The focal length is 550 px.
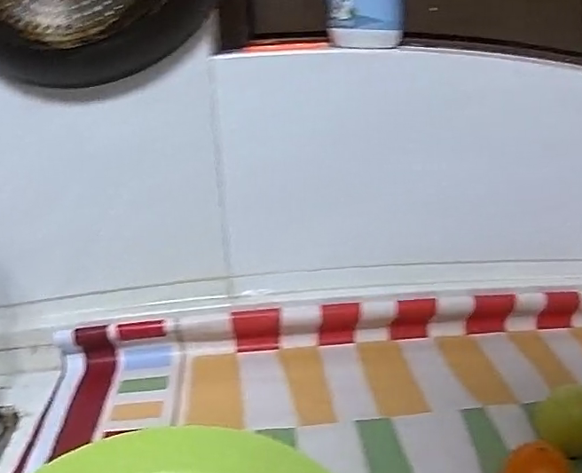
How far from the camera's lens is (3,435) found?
37.5 cm

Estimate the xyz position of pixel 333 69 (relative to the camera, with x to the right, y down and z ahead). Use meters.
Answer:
(0.033, -0.134, 0.418)

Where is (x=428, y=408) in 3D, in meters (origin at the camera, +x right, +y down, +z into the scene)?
(0.100, 0.121, 0.369)

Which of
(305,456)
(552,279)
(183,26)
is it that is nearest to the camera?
(305,456)

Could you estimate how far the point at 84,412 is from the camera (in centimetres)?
38.4

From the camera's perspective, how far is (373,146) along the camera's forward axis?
440 millimetres

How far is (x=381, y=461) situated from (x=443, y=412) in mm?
71

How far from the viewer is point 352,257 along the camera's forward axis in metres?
0.469

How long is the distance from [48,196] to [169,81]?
137 mm

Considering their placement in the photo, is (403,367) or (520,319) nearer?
(403,367)

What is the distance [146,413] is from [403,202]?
269 mm

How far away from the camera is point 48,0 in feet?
1.107

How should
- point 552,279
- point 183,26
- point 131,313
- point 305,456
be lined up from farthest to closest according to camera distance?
point 552,279
point 131,313
point 183,26
point 305,456

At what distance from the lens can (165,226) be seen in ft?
1.459

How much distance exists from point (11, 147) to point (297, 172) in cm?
23.7

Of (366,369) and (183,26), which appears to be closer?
(183,26)

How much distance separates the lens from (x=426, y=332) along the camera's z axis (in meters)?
0.468

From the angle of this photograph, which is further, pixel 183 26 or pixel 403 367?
pixel 403 367

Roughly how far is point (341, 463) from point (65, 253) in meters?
0.289

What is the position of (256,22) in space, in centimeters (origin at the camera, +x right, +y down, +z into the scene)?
(-2.9, -19.6, 46.7)

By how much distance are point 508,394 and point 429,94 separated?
0.808 ft

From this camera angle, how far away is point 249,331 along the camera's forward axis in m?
0.453

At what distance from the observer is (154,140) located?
422 millimetres
